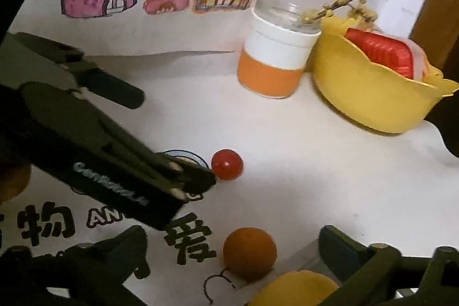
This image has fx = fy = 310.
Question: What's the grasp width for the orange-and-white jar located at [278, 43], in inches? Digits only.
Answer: 2.8

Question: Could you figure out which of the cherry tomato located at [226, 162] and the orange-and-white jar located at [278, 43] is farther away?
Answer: orange-and-white jar

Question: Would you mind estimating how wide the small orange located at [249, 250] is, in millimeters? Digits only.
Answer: 33

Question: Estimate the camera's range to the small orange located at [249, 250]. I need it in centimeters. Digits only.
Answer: 17.4

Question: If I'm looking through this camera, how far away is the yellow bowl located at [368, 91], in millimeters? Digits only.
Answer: 314

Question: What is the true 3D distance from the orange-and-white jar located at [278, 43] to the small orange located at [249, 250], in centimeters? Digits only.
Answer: 22.4

